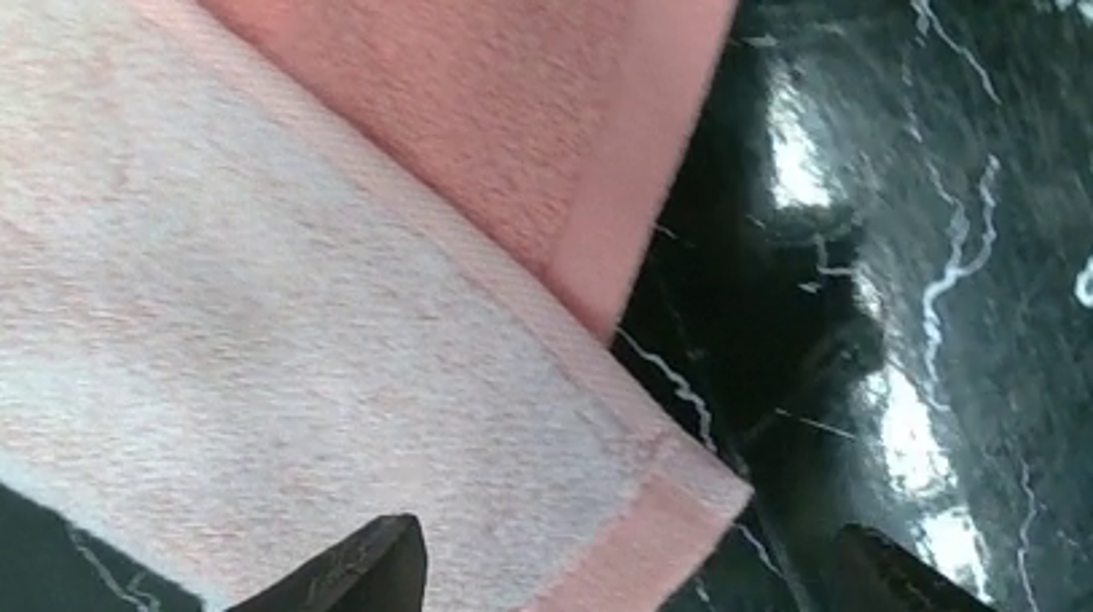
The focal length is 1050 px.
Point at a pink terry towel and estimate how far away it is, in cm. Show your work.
Pixel: (84, 245)
Edges: (20, 490), (295, 83)
Size in pixels = √((295 − 20)² + (490 − 83)²) = 491 px
Physical size ≈ 8.4 cm
Depth = focal length × physical size ÷ size in pixels = 1050 × 8.4 ÷ 491 = 18.0 cm
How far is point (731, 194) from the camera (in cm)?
17.5
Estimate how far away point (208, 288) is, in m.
0.172
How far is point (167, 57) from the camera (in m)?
0.162
